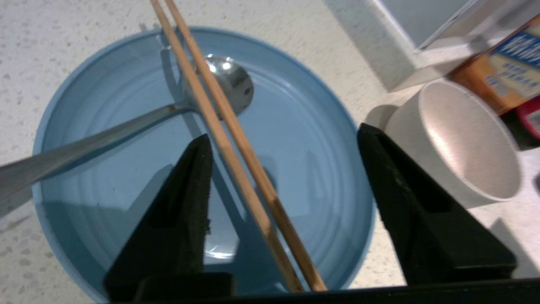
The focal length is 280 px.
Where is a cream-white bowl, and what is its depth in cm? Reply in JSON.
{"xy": [464, 143], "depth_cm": 26.9}
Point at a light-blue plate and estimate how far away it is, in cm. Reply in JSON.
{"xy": [304, 139], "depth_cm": 21.7}
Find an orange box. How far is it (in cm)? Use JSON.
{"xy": [501, 71], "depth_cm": 31.3}
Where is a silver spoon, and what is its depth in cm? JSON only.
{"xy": [236, 86], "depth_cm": 20.2}
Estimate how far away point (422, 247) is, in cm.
8.9
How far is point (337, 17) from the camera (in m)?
0.323
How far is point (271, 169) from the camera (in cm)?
19.7
